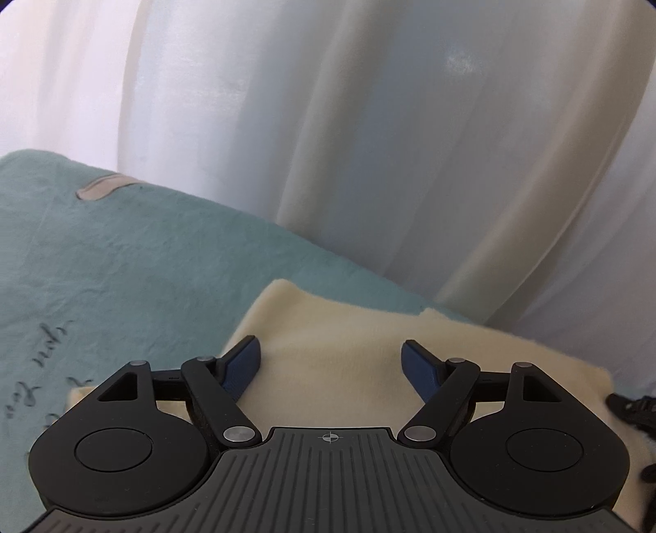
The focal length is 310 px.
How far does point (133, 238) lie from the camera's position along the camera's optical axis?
19.8 cm

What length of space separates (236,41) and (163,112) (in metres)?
0.105

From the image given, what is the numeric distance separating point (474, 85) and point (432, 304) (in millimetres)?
197

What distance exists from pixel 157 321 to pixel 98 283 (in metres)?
0.055

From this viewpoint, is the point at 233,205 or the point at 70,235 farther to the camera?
the point at 233,205

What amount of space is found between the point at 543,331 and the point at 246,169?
40.3cm

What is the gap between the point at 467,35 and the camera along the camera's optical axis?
16.7cm

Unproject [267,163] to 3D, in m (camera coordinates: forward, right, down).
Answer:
(0.255, -0.056, -0.096)

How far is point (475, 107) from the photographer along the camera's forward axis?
19.4 centimetres

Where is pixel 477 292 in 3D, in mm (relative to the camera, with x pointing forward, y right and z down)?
(273, 143, 20)

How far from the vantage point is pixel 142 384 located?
0.073 metres

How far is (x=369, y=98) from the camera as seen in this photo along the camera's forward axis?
20.6 centimetres

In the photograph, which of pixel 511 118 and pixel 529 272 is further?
pixel 529 272

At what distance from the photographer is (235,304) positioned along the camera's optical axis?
189 millimetres

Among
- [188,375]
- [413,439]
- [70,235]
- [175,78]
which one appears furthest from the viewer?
[175,78]

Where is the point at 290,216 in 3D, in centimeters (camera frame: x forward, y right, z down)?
(27.9, -3.7, -5.1)

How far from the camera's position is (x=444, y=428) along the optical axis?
62mm

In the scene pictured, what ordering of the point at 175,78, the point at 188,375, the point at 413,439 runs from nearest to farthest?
1. the point at 413,439
2. the point at 188,375
3. the point at 175,78

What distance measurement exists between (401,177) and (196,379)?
8.49 inches

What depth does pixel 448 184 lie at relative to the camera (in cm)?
23.3

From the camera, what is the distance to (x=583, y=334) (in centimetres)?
31.7

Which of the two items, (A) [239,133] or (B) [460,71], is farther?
(A) [239,133]

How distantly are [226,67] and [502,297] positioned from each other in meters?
0.345
